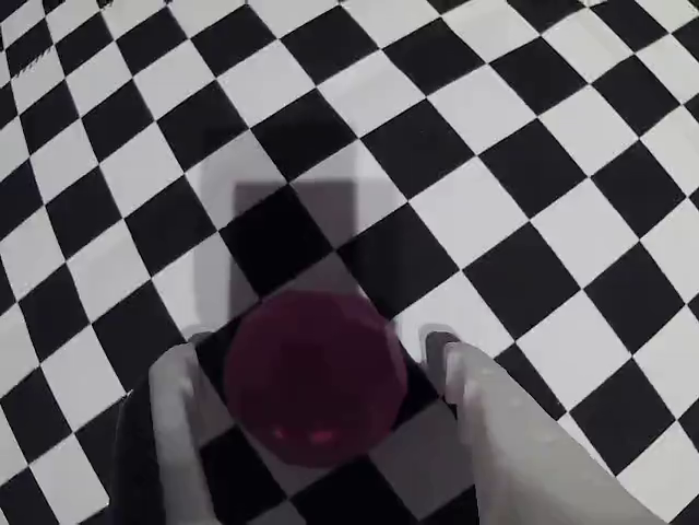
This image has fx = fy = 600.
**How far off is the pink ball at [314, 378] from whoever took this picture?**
3.9 in

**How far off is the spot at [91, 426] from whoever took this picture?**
4.9 in

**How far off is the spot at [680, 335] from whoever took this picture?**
5.0 in

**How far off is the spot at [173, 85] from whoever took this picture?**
6.0 in

